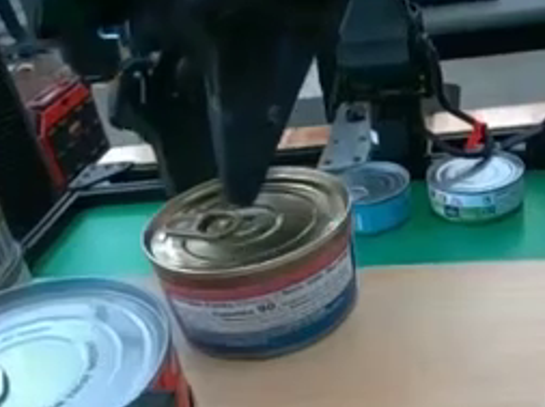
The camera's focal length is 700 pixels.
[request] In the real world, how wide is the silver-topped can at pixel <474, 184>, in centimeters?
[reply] 7.9 cm
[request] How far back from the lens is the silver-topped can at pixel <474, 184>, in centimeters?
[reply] 61.2 cm
